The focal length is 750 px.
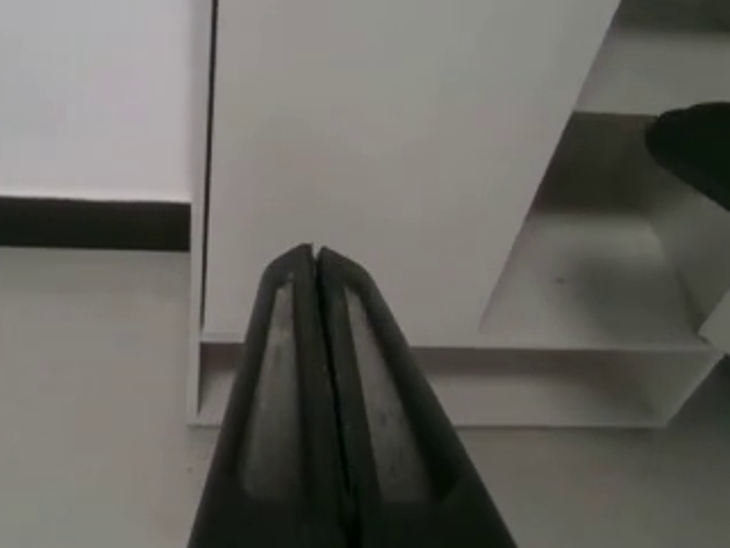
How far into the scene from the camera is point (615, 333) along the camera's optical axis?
53.3 centimetres

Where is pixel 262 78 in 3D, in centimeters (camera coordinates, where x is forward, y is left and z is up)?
(36.7, 5.2, 9.7)

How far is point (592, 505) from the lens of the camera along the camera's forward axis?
63.8 cm

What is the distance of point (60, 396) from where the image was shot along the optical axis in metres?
0.588

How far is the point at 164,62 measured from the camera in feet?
1.776

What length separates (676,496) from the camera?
2.159 ft

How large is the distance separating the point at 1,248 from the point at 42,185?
0.271 feet

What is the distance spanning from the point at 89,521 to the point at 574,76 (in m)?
0.438

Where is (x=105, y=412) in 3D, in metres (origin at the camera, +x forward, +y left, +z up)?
(0.586, 0.217, -0.116)

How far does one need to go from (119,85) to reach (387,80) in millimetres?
257

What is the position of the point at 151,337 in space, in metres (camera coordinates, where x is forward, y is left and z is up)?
(0.634, 0.191, -0.056)

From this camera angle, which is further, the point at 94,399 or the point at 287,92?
the point at 94,399

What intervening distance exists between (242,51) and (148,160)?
0.254 m

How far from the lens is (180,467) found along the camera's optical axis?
57.1 cm

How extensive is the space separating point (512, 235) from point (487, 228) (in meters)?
0.017

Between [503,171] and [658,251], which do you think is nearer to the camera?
[503,171]

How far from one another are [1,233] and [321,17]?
1.281 ft

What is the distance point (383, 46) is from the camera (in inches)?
14.68

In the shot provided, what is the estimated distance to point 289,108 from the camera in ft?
1.242

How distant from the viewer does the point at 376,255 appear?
0.444 m
